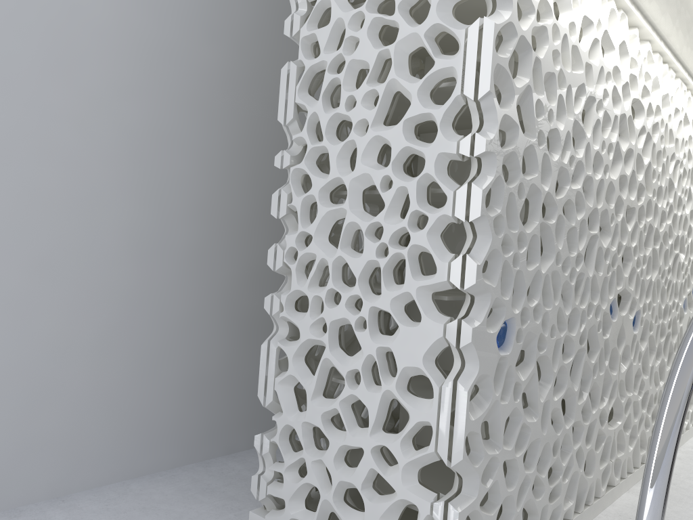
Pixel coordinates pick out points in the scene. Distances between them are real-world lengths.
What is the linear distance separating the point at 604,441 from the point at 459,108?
247cm

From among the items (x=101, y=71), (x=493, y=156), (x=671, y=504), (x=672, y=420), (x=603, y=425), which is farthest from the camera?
(x=671, y=504)

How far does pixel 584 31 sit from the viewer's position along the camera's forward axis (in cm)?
327

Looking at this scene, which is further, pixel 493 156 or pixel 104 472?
pixel 104 472

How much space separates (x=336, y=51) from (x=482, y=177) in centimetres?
105

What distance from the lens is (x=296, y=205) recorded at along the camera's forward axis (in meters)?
3.12

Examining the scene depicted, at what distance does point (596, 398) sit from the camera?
145 inches

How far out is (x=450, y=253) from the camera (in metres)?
2.56

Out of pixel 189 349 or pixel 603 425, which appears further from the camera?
pixel 189 349

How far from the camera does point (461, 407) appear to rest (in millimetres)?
2437

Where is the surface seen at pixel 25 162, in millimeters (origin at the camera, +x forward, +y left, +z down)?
(3238, 1732, -524)

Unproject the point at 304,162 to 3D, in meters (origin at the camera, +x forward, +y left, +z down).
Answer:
(3.09, 0.21, -0.50)

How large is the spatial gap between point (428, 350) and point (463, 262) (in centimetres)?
40

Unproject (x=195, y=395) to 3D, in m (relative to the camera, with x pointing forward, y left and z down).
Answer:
(4.16, 1.05, 0.94)

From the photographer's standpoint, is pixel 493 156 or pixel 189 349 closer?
pixel 493 156

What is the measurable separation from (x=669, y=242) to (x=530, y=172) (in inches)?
104

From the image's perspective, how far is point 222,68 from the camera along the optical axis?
4.17m

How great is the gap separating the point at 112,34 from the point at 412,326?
2.52 meters

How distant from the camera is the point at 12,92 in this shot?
317cm

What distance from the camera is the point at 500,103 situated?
8.53ft

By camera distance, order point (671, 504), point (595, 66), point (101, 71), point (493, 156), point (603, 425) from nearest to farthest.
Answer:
point (493, 156)
point (595, 66)
point (101, 71)
point (603, 425)
point (671, 504)

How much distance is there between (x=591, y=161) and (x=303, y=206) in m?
1.63

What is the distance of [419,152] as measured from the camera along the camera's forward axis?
2.65m
